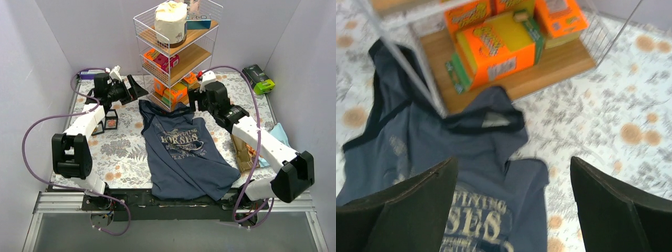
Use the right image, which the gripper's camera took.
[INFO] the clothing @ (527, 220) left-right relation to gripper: Right.
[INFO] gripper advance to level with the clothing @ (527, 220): 0.034 metres.
